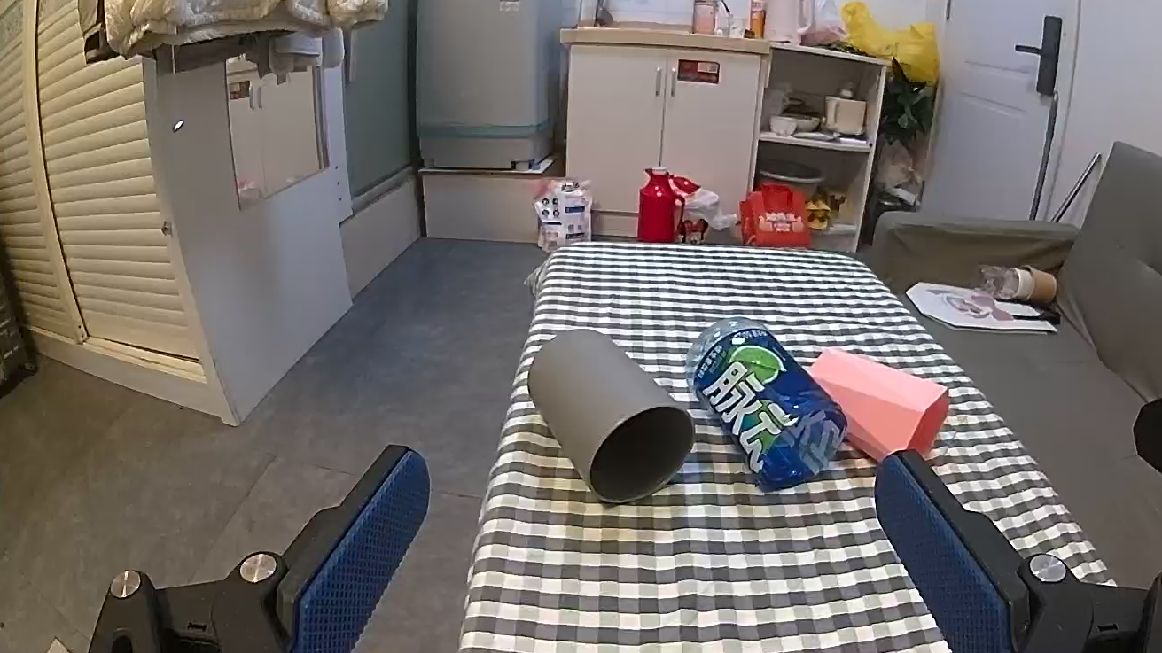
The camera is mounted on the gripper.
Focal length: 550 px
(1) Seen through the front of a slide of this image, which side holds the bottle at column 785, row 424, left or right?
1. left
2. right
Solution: 2. right
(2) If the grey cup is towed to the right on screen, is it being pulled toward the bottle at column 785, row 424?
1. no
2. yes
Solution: 2. yes
